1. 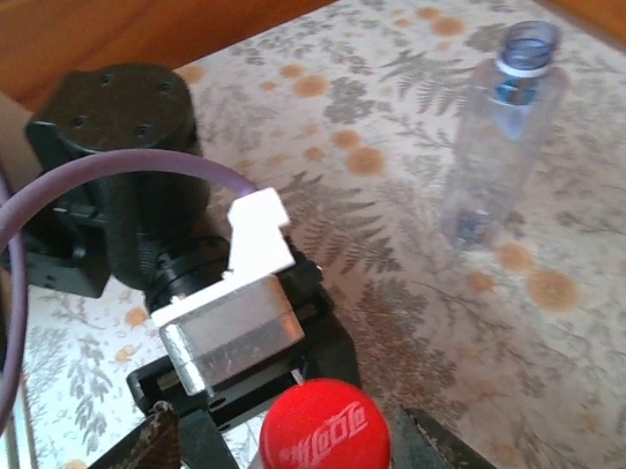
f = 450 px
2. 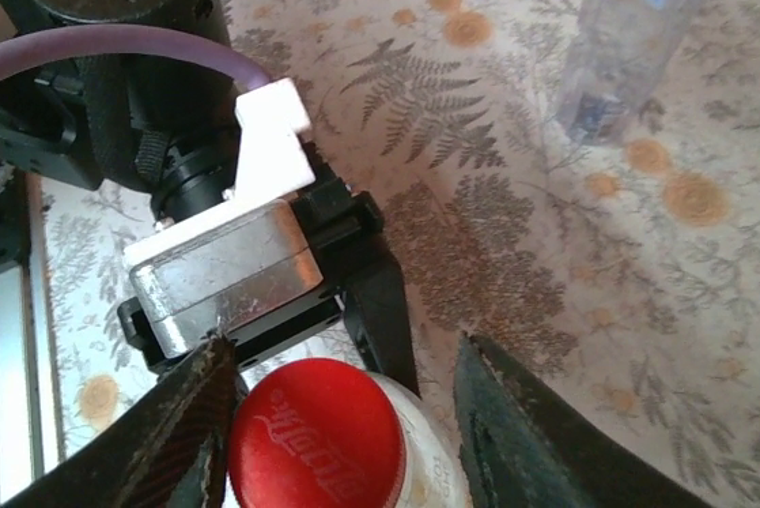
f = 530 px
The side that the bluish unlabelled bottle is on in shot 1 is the right.
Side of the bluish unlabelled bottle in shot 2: right.
